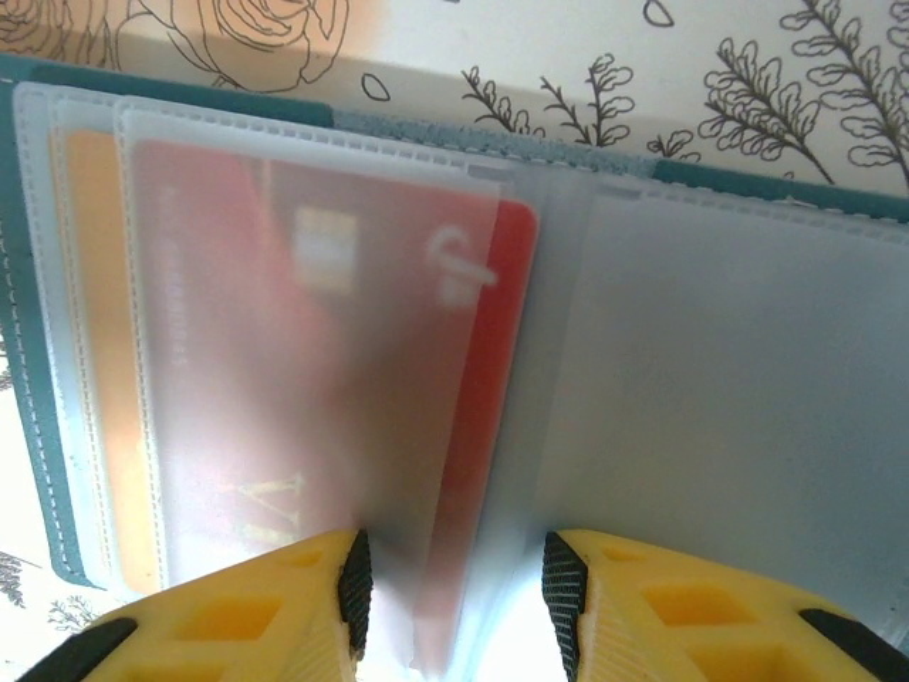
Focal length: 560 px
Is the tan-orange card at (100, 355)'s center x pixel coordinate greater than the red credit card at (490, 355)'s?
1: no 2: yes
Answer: 1: no
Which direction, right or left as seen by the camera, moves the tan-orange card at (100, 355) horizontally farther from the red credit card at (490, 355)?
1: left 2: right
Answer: 1: left
